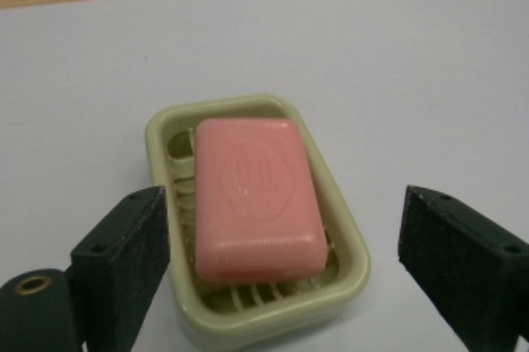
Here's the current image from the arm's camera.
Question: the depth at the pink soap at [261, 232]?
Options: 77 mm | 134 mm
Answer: 134 mm

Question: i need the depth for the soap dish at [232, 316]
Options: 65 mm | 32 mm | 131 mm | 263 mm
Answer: 131 mm

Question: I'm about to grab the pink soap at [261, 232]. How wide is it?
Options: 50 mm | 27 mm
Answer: 50 mm

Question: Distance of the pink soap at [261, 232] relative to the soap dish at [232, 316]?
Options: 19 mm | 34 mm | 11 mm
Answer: 34 mm

